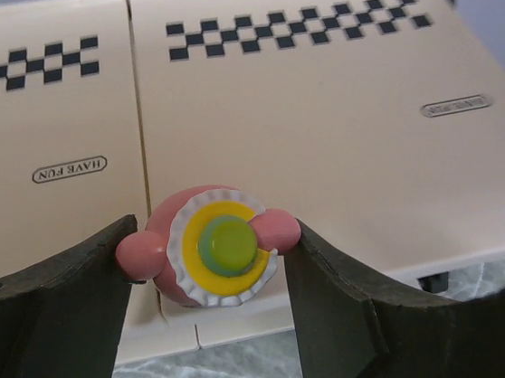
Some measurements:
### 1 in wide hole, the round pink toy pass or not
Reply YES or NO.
NO

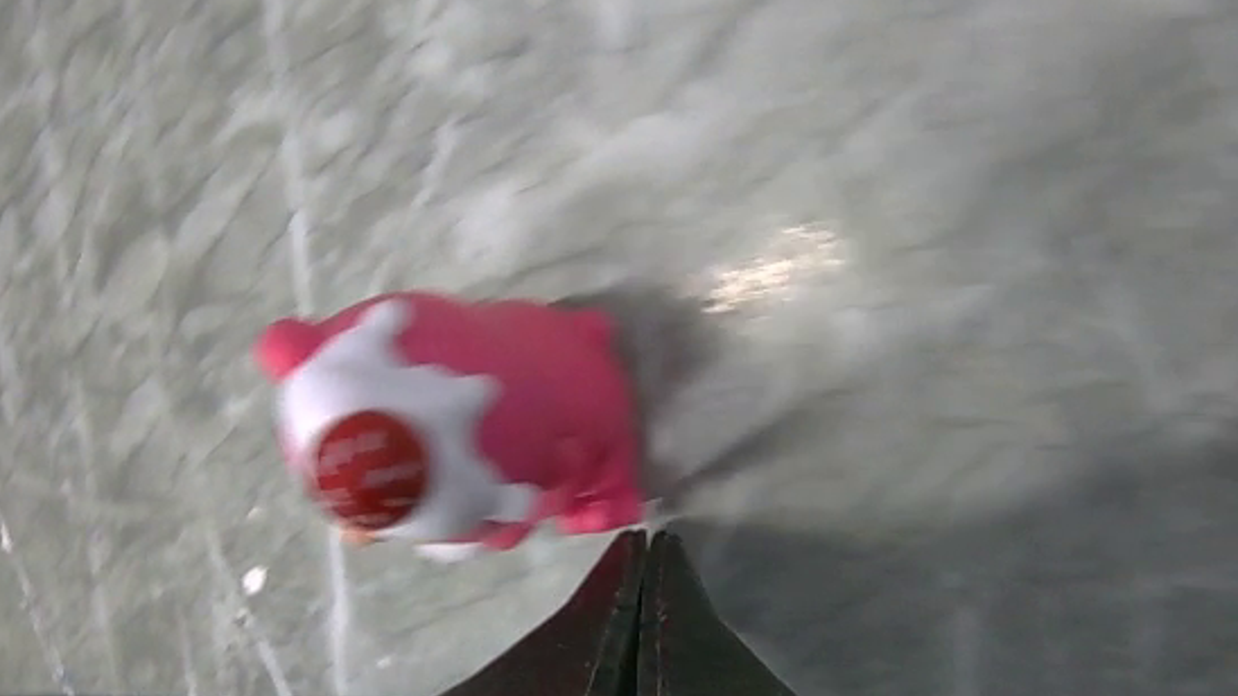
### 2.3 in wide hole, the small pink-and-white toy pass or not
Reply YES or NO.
YES

